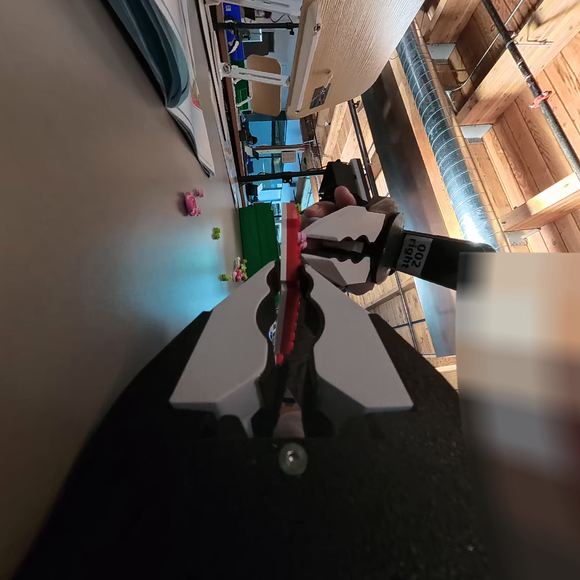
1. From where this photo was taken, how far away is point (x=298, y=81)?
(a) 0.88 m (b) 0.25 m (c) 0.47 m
c
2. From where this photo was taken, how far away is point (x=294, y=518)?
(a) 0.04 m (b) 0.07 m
a
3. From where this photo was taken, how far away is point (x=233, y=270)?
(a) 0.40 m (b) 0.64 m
a
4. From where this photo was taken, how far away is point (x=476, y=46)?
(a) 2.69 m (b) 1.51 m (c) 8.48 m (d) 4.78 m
a
